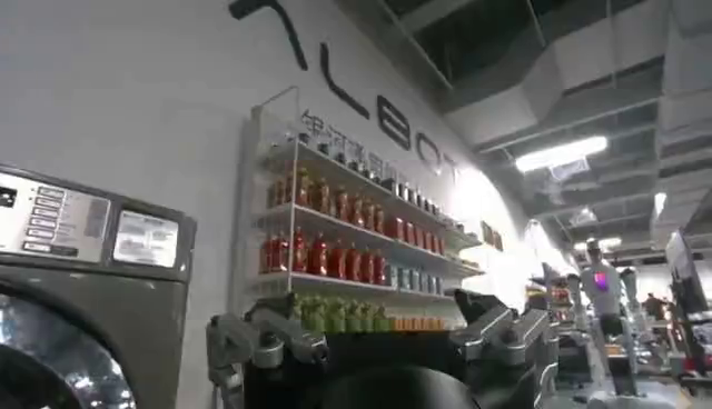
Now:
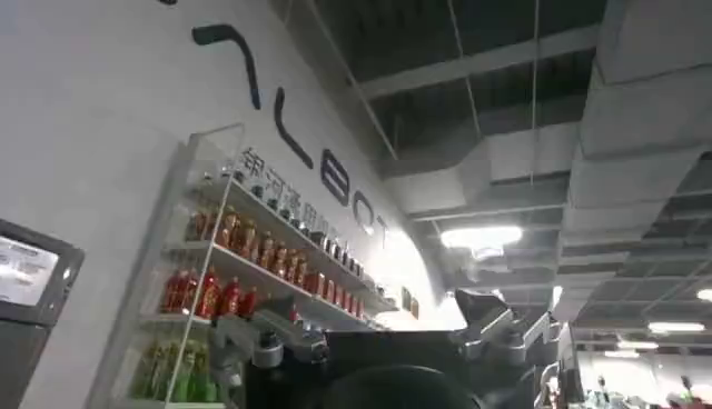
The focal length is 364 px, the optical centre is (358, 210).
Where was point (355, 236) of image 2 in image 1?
[424, 177]
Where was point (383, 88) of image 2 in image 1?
[426, 16]
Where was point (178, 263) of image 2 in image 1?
[267, 229]
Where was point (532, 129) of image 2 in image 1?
[607, 18]
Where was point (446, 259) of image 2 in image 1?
[524, 186]
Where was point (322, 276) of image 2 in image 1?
[399, 220]
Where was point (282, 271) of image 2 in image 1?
[361, 221]
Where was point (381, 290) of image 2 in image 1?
[460, 227]
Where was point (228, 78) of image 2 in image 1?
[272, 45]
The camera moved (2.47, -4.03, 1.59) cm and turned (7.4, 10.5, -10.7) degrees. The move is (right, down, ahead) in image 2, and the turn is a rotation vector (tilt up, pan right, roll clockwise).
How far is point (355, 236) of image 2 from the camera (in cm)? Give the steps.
In image 1: (424, 177)
Lens distortion: small
Without the rotation = (424, 177) rotated by (-7.4, -10.5, 10.7) degrees = (357, 231)
Shift in y = 231 - 236 = -5 px, too small to triangulate
Depth ≈ 310.8 cm
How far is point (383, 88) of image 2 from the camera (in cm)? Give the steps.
In image 1: (426, 16)
Lens distortion: small
Without the rotation = (426, 16) rotated by (-7.4, -10.5, 10.7) degrees = (385, 85)
Shift in y = 85 - 88 = -3 px, too small to triangulate
Depth ≈ 280.4 cm
